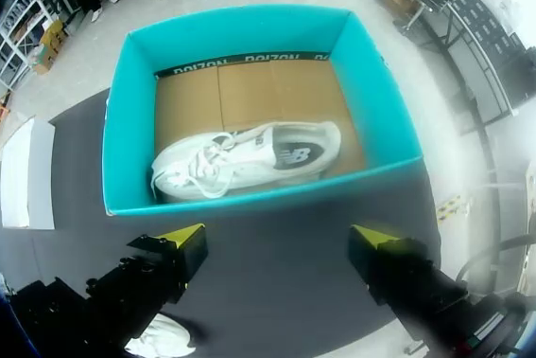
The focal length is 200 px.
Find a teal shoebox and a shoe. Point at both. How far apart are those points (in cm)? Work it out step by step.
Teal shoebox: pixel (253, 32), depth ≈ 30.8 cm
Shoe: pixel (207, 165), depth ≈ 25.3 cm
Difference in the image plane ≈ 23.8 cm
Depth difference = 30.8 − 25.3 = 5.5 cm
Straight-line distance = √(difference in the image plane² + depth difference²) = √(23.8² + 5.5²) = 24.4 cm
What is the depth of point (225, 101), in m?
0.364
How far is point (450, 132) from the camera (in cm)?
143.6
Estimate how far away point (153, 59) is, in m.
0.292
